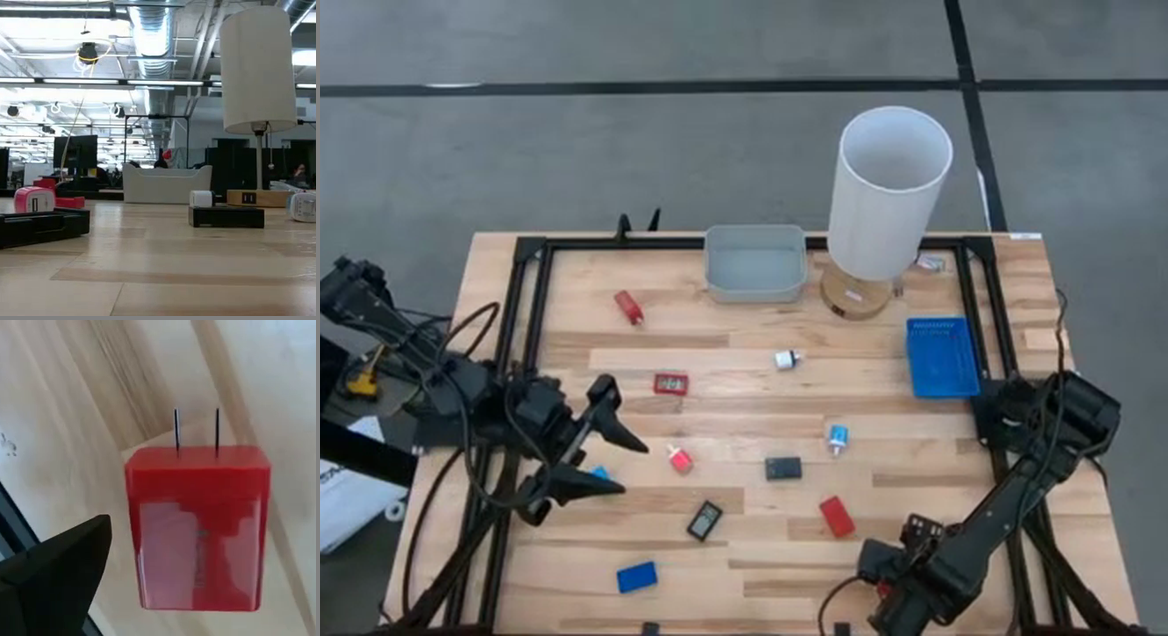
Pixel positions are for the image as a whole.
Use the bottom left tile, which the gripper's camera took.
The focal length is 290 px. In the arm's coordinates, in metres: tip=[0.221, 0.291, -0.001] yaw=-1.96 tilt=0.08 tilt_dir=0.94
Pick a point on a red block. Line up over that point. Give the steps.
Red block: at (198, 528)
Where the gripper would land: (218, 527)
Gap right in the picture ~ -0.007 m
Gap up in the picture ~ 0.011 m
Picture right, in the arm's axes = (cos(yaw), sin(yaw)) = (cos(-1.96), sin(-1.96)) = (-0.379, -0.925)
Picture up, in the arm's axes = (-sin(yaw), cos(yaw)) = (0.925, -0.379)
Move = gap right * picture right + gap up * picture up = -0.007 * (-0.379, -0.925) + 0.011 * (0.925, -0.379) = (0.013, 0.002) m
Target = tip + move = (0.221, 0.291) + (0.013, 0.002) = (0.234, 0.293) m
Length of the move = sqrt(0.013**2 + 0.002**2) = 0.013 m
Already lined up (within 0.02 m)? 0.013 < 0.02, so yes
